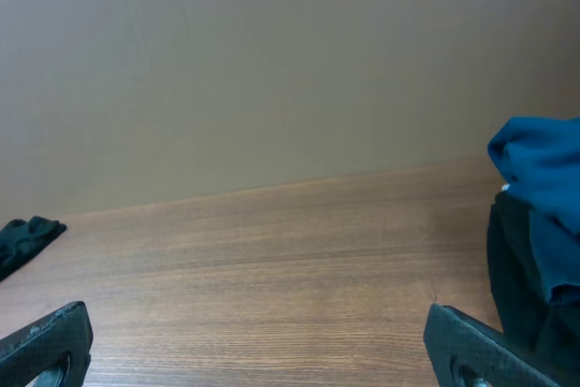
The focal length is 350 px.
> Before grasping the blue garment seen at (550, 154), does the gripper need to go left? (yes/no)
No.
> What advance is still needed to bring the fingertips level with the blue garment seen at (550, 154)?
8.0 inches.
